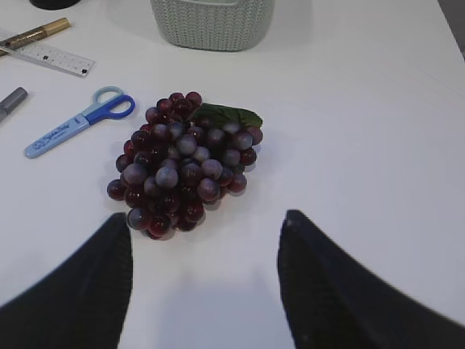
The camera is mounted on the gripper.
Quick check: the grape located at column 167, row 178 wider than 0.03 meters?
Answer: no
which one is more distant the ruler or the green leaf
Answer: the ruler
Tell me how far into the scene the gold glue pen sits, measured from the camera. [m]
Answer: approximately 0.497 meters
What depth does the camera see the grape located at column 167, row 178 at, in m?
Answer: approximately 0.315 meters
